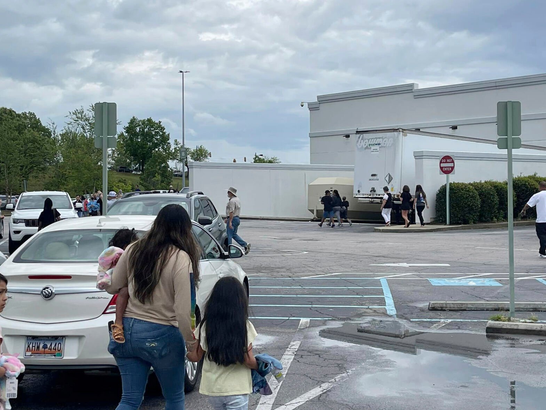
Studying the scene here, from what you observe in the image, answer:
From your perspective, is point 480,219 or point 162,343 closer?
point 162,343

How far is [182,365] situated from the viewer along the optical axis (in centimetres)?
454

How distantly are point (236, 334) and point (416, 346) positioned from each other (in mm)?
4567

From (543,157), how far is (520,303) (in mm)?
27005

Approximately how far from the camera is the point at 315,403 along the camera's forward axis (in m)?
5.95

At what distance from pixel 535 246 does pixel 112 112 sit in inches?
573

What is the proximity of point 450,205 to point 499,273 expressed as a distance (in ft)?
47.6

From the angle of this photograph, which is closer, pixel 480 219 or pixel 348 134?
pixel 480 219

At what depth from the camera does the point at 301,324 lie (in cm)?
937

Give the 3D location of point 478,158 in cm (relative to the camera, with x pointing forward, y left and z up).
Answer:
(3078, -942, 210)

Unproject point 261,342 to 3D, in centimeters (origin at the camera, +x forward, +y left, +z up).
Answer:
(830, 15, -170)

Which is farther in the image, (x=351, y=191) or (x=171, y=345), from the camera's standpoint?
(x=351, y=191)

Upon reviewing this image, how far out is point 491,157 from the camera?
103 ft

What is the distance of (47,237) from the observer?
6788 mm

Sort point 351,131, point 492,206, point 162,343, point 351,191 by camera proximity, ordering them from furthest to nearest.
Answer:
1. point 351,131
2. point 351,191
3. point 492,206
4. point 162,343

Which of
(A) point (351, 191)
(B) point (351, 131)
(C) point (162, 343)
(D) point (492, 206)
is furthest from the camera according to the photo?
(B) point (351, 131)

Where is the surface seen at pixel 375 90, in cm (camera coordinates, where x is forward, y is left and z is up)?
(5257, -805, 898)

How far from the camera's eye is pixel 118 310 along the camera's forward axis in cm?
447

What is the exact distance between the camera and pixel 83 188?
49.5m

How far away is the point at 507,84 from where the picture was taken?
47.2 metres

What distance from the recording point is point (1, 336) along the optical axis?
12.3ft

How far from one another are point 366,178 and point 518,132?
21224 millimetres

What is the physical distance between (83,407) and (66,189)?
48.5 metres
